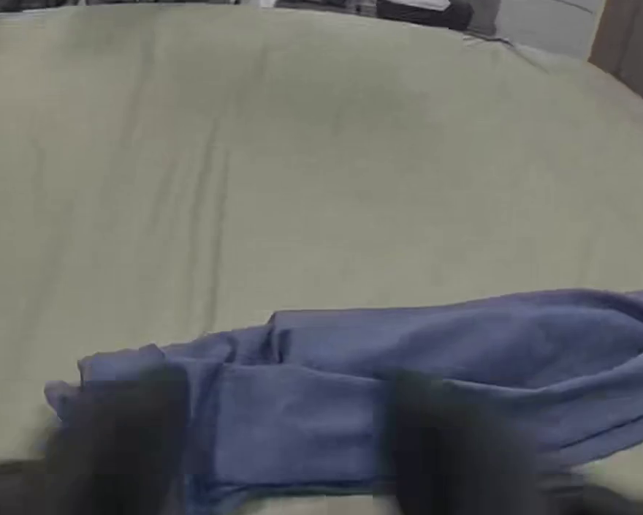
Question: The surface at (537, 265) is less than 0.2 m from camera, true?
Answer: No.

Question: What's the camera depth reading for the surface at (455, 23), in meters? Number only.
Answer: 2.586

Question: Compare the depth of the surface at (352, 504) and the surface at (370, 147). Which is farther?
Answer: surface at (370, 147)

